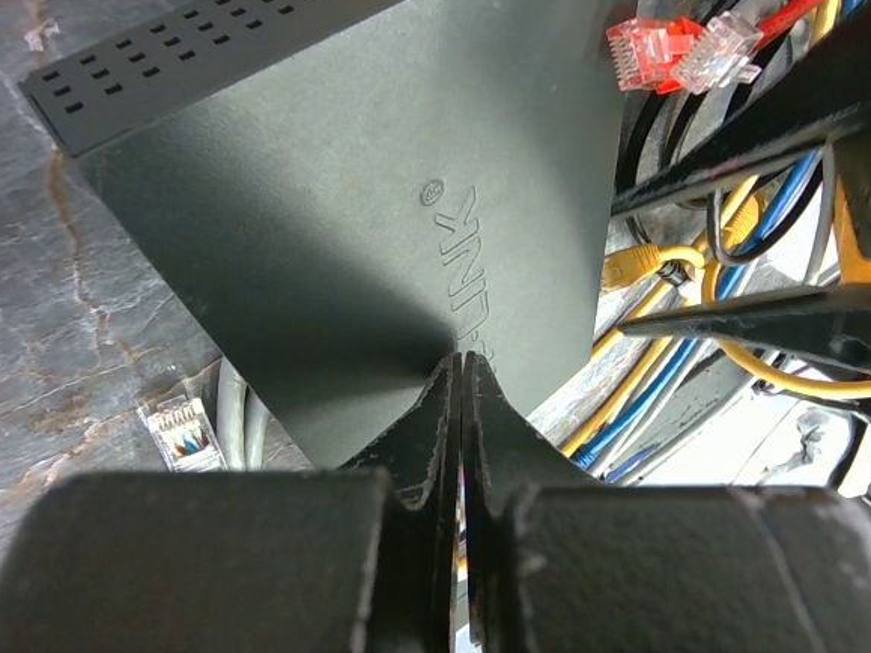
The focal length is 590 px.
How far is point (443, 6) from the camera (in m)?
0.088
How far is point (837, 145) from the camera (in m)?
0.170
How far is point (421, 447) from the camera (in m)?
0.090
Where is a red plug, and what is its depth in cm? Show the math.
Position in the image: (641, 54)
Edges: (654, 18), (654, 89)
Apparent span = 89 − 18 = 71 px
Real span ≈ 1.4 cm
Distance = focal length × real span / apparent span = 590 × 1.4 / 71 = 11.6 cm
